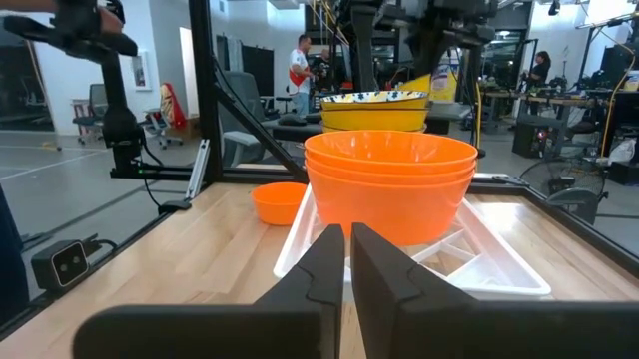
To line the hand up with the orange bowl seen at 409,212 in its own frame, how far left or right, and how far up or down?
Shift 4.2 cm right and 2.5 cm down.

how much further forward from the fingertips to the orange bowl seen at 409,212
Still 7.0 cm.

